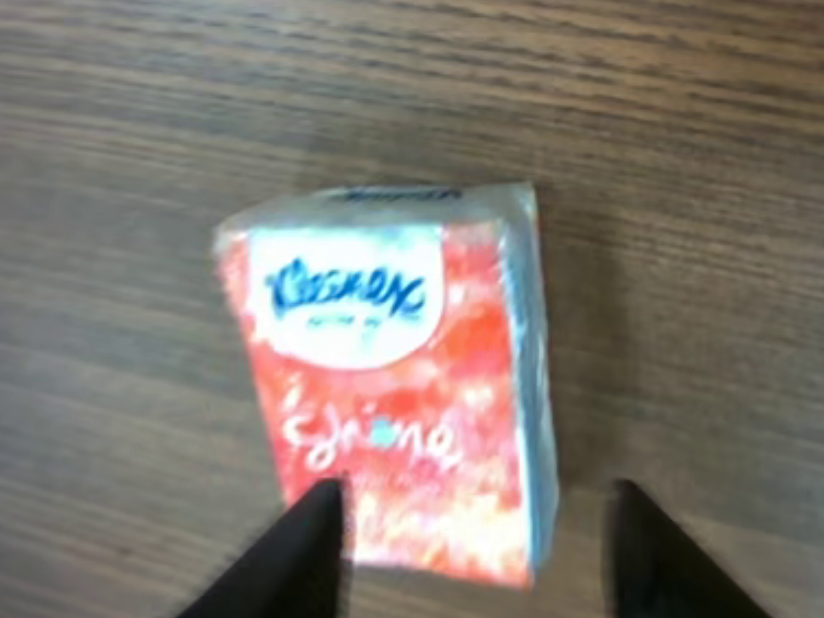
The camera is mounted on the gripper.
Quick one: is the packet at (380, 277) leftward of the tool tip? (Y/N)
Y
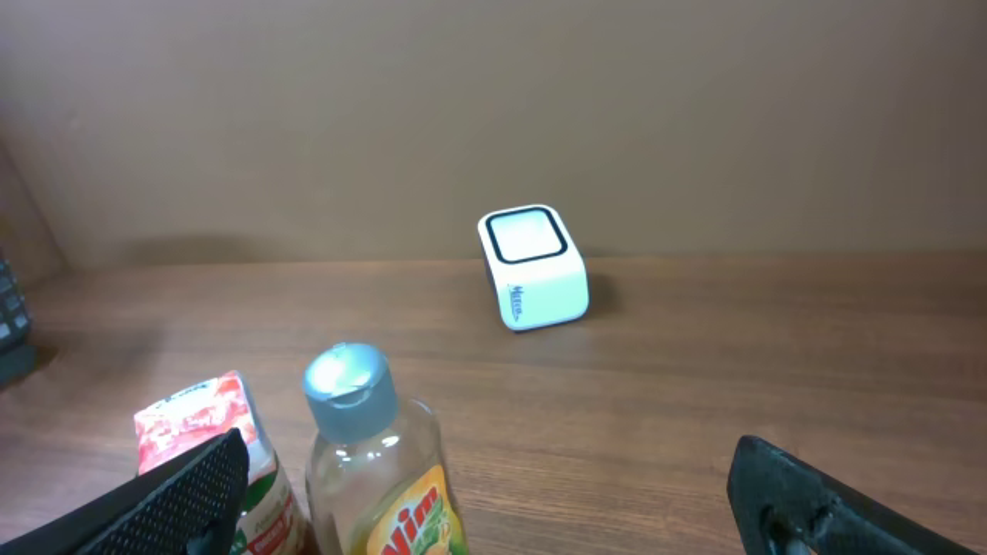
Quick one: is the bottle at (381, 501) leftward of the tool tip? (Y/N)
Y
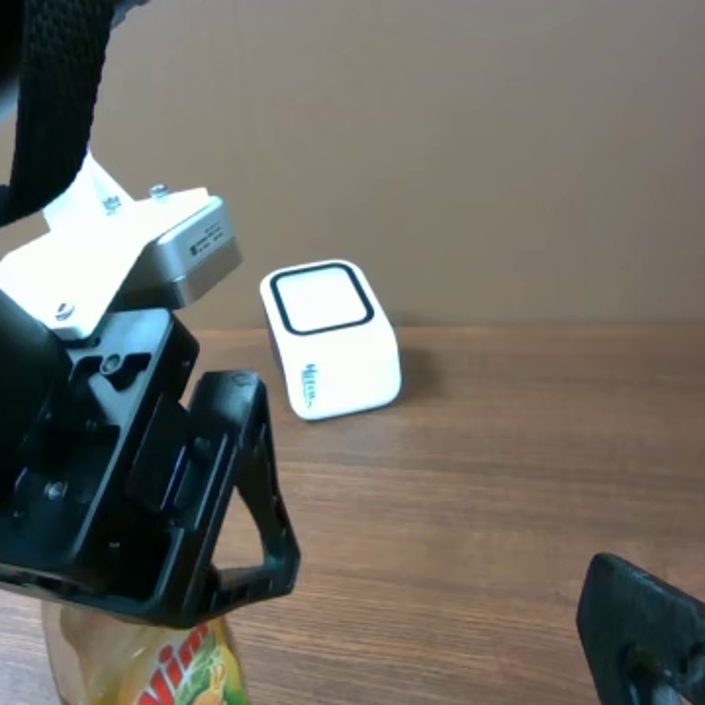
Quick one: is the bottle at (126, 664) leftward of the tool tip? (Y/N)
Y
